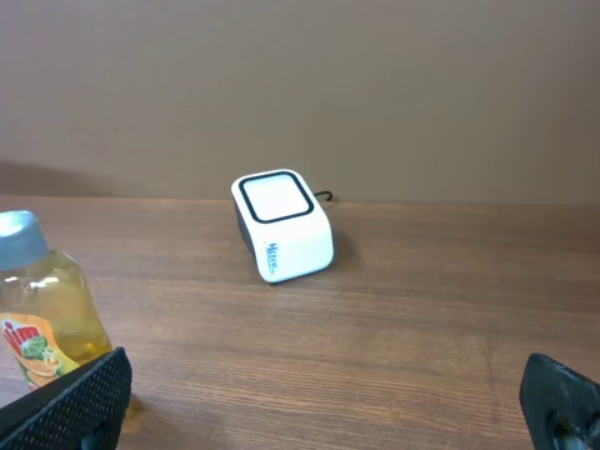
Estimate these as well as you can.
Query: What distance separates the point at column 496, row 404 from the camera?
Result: Estimated at 0.288 m.
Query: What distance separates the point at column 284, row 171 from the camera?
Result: Estimated at 0.510 m.
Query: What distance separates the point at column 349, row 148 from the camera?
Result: Estimated at 0.594 m.
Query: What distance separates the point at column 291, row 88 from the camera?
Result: Estimated at 0.572 m.
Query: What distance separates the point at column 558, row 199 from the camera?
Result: Estimated at 0.558 m.
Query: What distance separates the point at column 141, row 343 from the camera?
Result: Estimated at 0.384 m.
